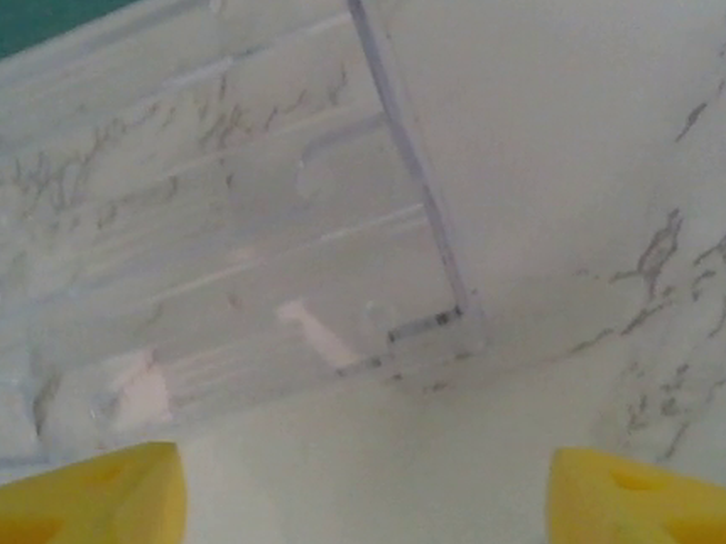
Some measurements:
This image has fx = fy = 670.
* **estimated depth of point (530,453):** 4.9 inches
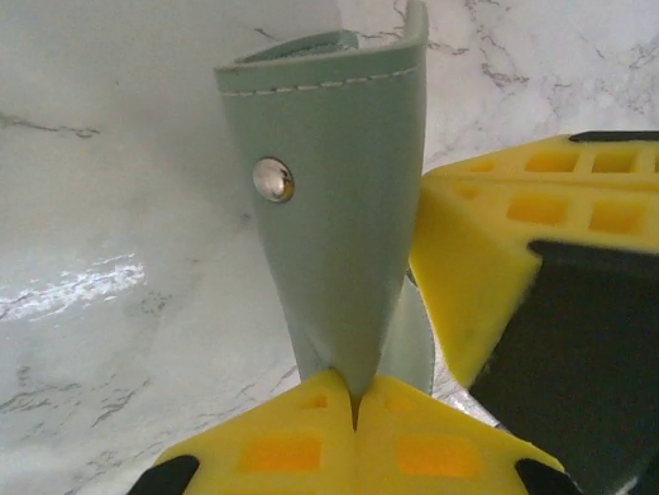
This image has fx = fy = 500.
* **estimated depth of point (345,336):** 3.0 inches
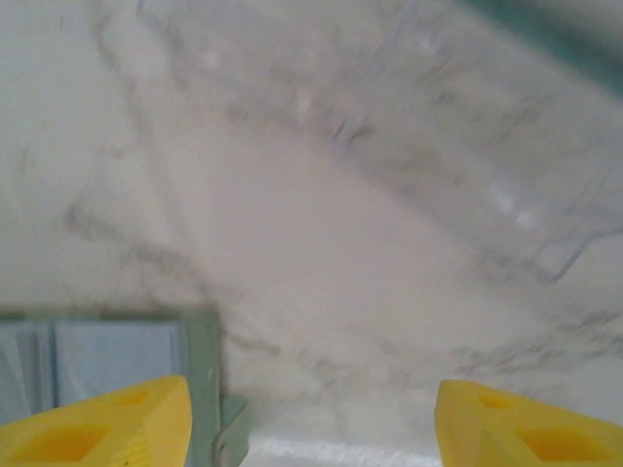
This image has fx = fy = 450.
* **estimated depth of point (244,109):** 8.2 inches
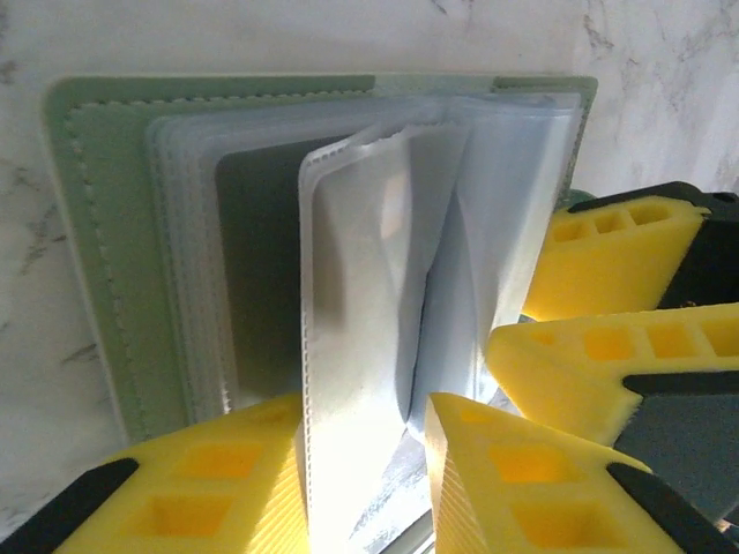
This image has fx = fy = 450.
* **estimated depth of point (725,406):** 3.5 inches
